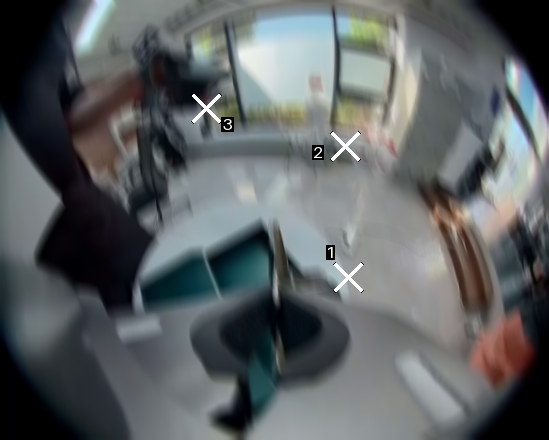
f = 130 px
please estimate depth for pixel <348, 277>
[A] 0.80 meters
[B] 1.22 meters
A
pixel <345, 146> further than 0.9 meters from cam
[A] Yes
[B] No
A
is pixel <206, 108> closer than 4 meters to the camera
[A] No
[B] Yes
B
